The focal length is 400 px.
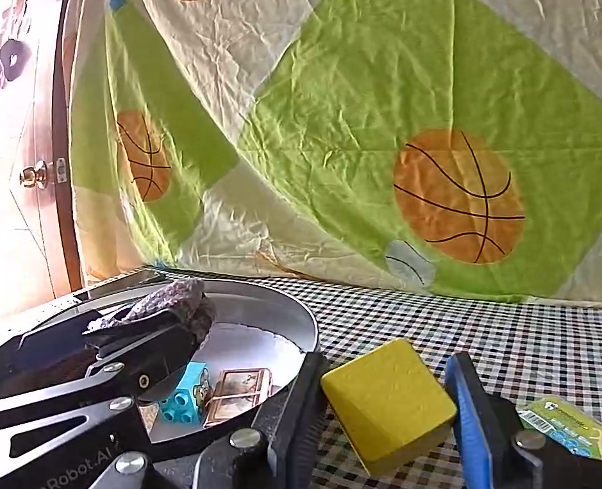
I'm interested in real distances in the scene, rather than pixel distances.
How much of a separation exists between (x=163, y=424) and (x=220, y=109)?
0.439m

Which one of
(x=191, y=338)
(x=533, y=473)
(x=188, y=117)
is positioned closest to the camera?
(x=533, y=473)

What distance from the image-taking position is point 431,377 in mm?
97

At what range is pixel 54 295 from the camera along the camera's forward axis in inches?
34.13

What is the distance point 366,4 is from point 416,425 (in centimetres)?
47.0

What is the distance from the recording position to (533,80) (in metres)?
0.346

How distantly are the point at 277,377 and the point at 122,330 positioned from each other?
0.181m

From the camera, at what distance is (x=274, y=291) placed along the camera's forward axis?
0.357m

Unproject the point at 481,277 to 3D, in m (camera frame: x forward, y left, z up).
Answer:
(0.443, -0.218, -0.039)

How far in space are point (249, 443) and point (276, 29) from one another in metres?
0.518

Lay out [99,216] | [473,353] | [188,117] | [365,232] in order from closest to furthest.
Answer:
[473,353], [365,232], [188,117], [99,216]

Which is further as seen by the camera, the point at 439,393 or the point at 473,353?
the point at 473,353

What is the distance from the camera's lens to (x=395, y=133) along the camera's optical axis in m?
0.436

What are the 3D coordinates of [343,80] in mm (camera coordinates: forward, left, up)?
(447, -44, 199)

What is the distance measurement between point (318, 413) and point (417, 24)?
43.7cm

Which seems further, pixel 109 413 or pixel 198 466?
pixel 109 413

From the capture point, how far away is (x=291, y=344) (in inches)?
13.83

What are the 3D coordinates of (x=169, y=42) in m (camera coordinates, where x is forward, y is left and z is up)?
(0.566, 0.232, 0.327)

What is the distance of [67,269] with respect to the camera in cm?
79.8

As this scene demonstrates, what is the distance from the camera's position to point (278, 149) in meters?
0.522

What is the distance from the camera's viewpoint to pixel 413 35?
0.396m

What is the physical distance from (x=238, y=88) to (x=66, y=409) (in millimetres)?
498

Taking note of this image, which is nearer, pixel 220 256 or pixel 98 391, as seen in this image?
pixel 98 391
